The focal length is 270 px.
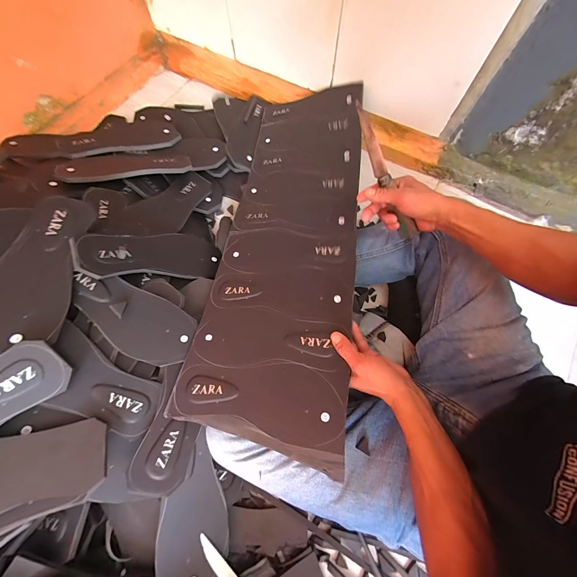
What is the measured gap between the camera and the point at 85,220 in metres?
0.429

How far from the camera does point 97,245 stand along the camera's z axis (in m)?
0.417

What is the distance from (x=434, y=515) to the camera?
285mm

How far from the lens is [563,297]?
0.348m

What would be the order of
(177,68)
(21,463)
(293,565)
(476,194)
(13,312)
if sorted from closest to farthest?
(21,463) < (13,312) < (293,565) < (476,194) < (177,68)

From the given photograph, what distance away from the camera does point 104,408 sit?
1.218ft

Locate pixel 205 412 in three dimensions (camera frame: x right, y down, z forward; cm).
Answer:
(-11.8, 17.6, 37.7)

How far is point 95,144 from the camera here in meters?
0.606

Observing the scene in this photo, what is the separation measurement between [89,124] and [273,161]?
1.773 feet

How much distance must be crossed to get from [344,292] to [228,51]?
2.693 ft

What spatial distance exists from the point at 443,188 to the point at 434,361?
48.5 centimetres

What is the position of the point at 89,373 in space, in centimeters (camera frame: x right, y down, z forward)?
(-28.2, 12.0, 37.7)

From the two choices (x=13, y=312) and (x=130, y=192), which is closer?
(x=13, y=312)

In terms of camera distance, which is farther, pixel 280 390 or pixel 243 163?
pixel 243 163

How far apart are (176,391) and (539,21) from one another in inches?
32.33

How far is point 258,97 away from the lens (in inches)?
29.10

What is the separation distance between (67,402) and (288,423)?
29.7 centimetres

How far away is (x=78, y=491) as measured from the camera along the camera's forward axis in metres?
0.316

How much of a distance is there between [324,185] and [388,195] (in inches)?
7.39

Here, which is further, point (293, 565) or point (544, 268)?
point (293, 565)

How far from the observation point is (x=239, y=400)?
380 mm

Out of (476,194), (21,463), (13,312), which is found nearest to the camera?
(21,463)

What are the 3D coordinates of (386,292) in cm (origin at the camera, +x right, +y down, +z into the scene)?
(21.4, 0.9, 58.1)
